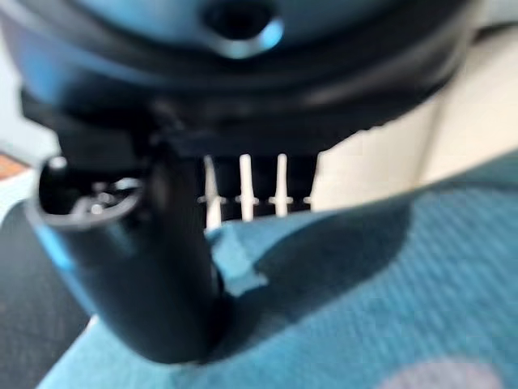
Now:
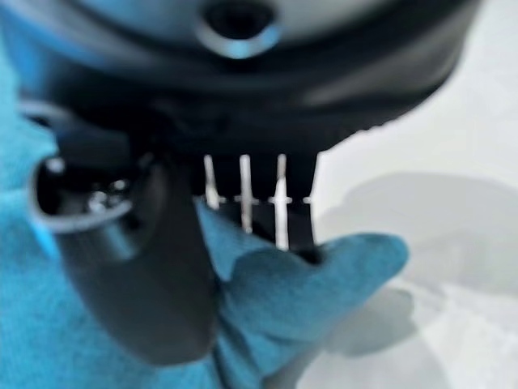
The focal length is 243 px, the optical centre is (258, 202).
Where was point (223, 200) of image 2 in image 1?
moved
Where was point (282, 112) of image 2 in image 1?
on the gripper
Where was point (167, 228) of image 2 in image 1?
on the gripper
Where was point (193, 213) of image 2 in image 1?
on the gripper
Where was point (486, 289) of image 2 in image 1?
out of view
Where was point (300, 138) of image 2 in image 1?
on the gripper
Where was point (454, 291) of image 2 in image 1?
out of view
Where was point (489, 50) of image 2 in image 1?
out of view
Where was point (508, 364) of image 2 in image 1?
out of view
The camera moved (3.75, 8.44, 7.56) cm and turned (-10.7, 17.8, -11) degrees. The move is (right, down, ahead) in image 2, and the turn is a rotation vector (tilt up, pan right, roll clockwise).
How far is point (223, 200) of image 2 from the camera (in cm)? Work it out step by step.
Match in image 1: it moved, so can't triangulate
Depth by eye: about 10.6 cm
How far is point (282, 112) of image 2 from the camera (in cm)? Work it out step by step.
Match in image 1: it moves with the camera, so can't triangulate
Depth by eye: about 5.9 cm
